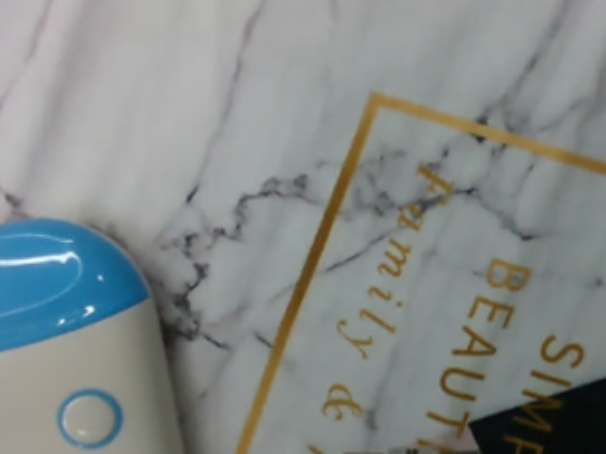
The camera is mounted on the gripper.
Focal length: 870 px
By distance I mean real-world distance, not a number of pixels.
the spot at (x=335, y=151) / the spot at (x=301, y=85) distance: 3.2 cm.
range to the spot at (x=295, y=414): 40.7 cm.
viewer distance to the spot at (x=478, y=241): 37.9 cm.
